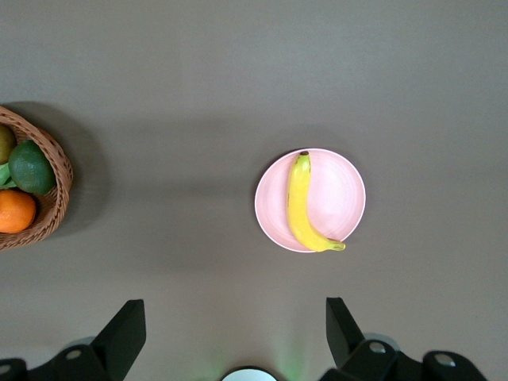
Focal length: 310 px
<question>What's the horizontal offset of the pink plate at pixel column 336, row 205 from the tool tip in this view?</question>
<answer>0.16 metres right</answer>
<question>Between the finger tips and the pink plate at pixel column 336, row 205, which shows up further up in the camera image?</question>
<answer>the pink plate at pixel column 336, row 205</answer>
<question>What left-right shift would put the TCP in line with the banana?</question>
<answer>0.10 metres right</answer>
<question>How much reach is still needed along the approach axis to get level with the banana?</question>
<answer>0.38 metres</answer>
